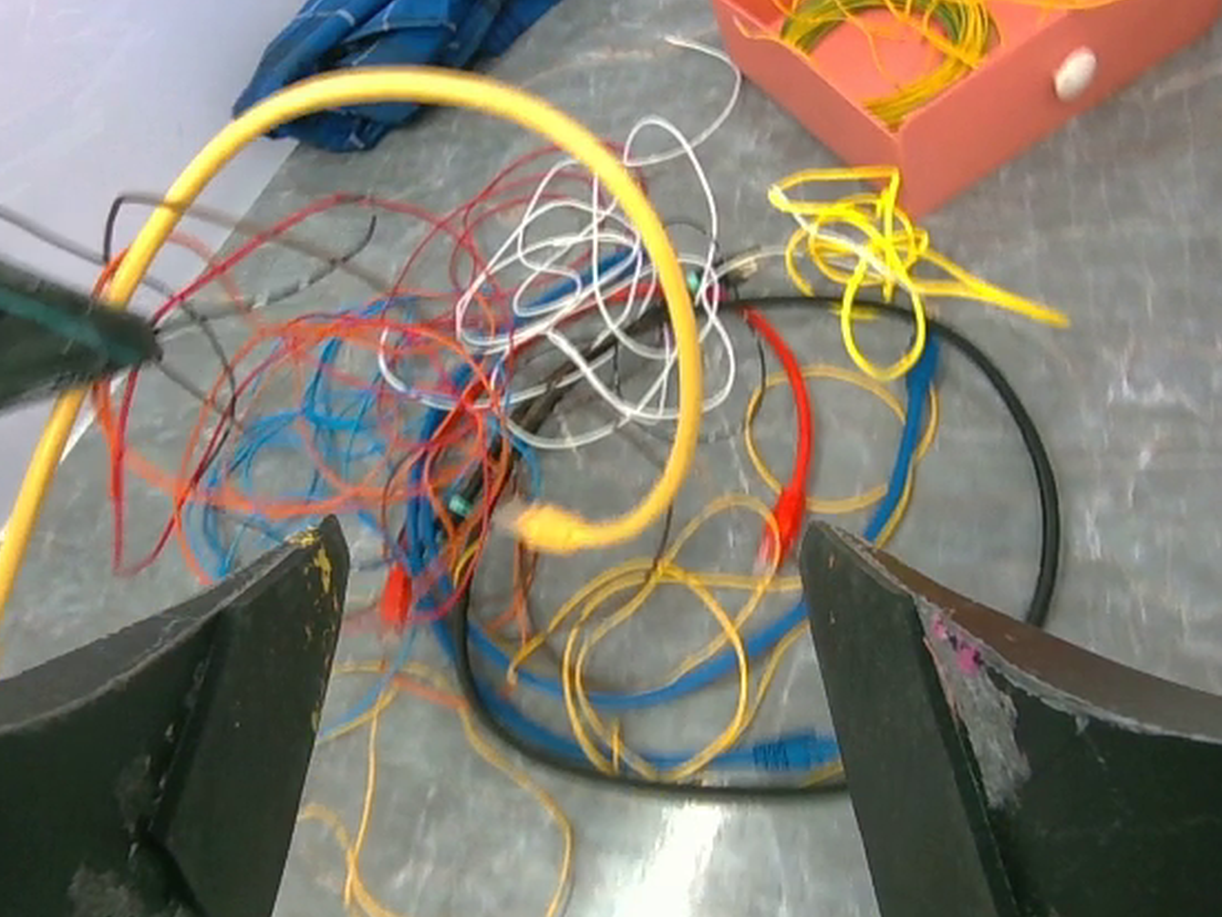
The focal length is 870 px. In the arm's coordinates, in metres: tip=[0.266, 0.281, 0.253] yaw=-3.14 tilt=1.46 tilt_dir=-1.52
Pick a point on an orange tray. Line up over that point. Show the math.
Orange tray: pixel (999, 109)
Going straight down, the gripper lands at: (801, 792)
Error right in the image ≈ 0.141 m
Error up in the image ≈ 0.287 m
Image right, in the arm's axes = (cos(yaw), sin(yaw)) = (cos(-3.14), sin(-3.14)) = (-1.000, -0.002)
Image up, in the arm's axes = (-sin(yaw), cos(yaw)) = (0.002, -1.000)
Move = error right × image right + error up × image up = 0.141 × (-1.000, -0.002) + 0.287 × (0.002, -1.000) = (-0.140, -0.287) m
Target = tip + move = (0.266, 0.281) + (-0.140, -0.287) = (0.126, -0.006) m
Distance to move = √((-0.140)² + (-0.287)²) = 0.319 m
Lined up to begin with (within 0.02 m)? 0.319 ≥ 0.02, so no
